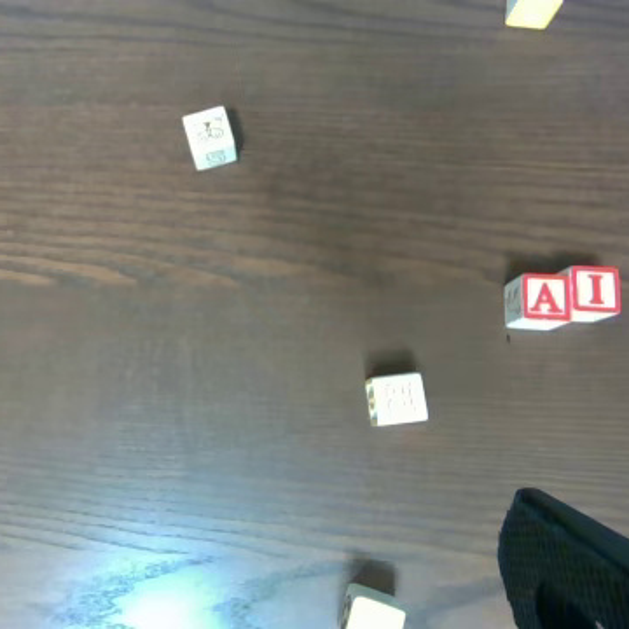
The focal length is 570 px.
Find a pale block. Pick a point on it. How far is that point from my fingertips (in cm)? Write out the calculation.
Where the fingertips would meet: at (228, 516), depth ~ 9.5 cm
Pale block: at (395, 392), depth ~ 35.0 cm
Forward = object depth - fingertip depth = 35.0 - 9.5 = 25.5 cm
Right of the fingertips ~ 10.0 cm
Down from the fingertips ~ 1.4 cm
Straight-line distance = sqrt(forward**2 + right**2 + down**2) = sqrt(25.5**2 + 10.0**2 + 1.4**2) = 27.4 cm
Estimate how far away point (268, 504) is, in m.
0.371
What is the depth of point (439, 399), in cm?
37.7
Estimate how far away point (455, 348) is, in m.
0.382
